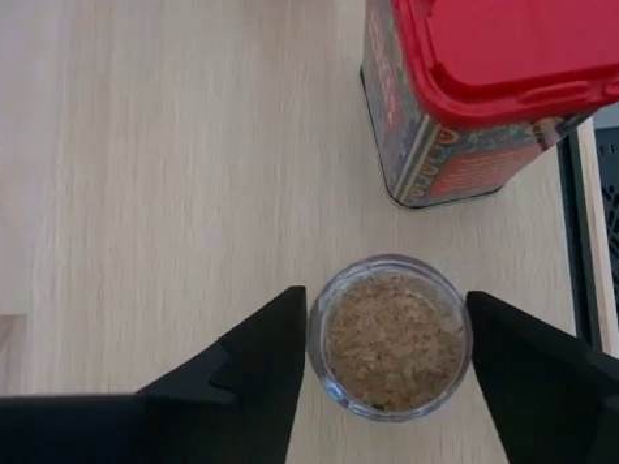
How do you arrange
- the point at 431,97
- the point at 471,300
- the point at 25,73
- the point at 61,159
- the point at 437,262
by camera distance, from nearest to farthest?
the point at 431,97, the point at 471,300, the point at 437,262, the point at 61,159, the point at 25,73

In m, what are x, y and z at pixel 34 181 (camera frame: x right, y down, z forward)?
(-0.203, -0.037, 0.331)

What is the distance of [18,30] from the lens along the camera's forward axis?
35.5cm

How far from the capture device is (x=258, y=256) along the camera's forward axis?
0.16 meters

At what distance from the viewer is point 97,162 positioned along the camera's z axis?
16.9 cm

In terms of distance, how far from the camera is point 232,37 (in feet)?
0.57

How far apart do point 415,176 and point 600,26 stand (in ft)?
0.18

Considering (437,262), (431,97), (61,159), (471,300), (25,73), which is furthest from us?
(25,73)

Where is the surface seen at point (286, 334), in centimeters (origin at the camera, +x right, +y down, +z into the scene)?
(-0.4, 2.0, 8.4)

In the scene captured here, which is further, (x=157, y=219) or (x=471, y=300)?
(x=157, y=219)

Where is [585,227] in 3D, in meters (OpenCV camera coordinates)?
(0.193, -0.003, 0.277)

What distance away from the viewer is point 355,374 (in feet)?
0.30

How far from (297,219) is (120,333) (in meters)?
0.07

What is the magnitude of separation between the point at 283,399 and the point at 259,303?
0.07m

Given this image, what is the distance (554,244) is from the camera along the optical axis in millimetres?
146

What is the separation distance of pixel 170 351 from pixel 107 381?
2.4 centimetres

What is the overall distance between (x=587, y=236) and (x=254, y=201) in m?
0.24

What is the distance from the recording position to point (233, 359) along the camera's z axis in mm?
68

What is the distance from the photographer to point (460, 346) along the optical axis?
0.09m

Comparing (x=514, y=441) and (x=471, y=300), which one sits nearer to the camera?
(x=514, y=441)

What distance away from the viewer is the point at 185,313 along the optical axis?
155 mm

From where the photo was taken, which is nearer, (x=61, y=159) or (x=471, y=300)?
(x=471, y=300)

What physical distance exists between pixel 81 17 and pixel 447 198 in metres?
0.16
